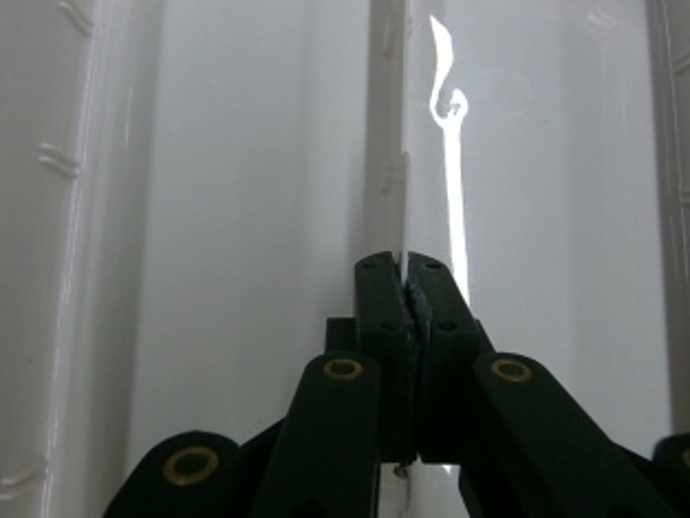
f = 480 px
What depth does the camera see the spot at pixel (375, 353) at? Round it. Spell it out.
nine centimetres
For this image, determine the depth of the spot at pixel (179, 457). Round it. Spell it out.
six centimetres
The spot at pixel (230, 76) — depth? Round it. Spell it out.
twenty centimetres
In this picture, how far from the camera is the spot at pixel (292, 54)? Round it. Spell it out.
twenty centimetres
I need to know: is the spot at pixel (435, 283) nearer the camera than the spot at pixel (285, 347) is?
yes
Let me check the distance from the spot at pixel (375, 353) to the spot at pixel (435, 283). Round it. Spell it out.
three centimetres
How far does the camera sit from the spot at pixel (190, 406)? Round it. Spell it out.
eighteen centimetres
